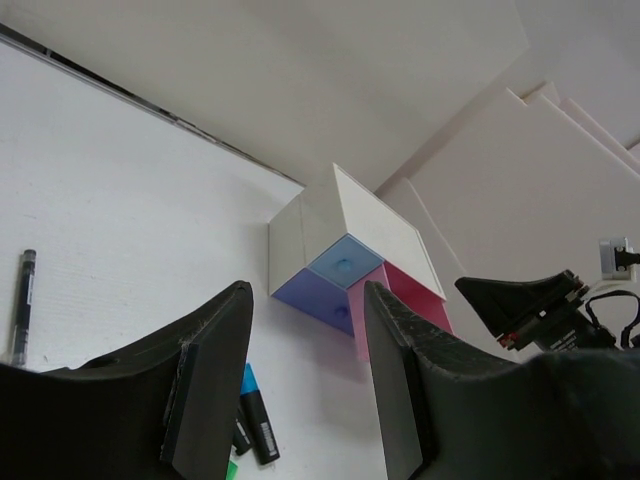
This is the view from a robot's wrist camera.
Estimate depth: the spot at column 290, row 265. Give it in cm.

About 55.9 centimetres.

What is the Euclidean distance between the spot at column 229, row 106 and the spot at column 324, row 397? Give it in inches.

About 20.8 inches.

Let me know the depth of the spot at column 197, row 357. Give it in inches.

About 3.3 inches.

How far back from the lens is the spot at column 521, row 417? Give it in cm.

About 3.9 centimetres.

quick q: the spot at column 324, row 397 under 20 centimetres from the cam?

No.

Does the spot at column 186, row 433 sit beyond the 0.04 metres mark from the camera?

Yes.

